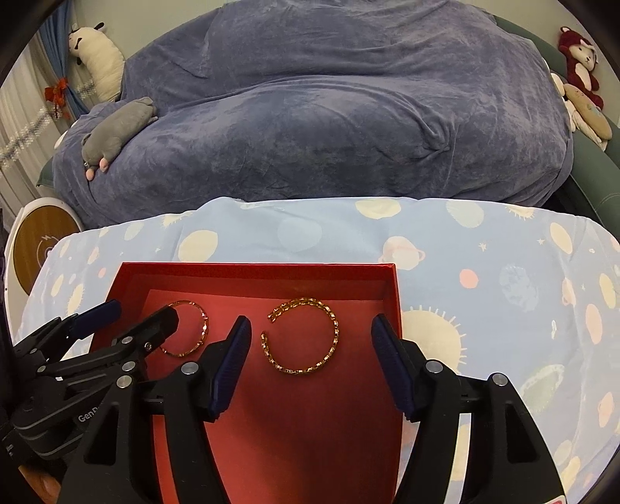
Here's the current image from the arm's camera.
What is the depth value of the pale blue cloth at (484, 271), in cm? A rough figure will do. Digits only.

18

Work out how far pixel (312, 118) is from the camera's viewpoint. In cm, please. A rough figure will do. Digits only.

55

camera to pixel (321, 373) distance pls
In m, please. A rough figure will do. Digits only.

0.15

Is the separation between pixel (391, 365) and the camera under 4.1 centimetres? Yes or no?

no

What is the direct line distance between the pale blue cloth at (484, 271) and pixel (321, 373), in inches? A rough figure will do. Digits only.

7

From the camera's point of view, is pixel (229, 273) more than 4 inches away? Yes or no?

yes

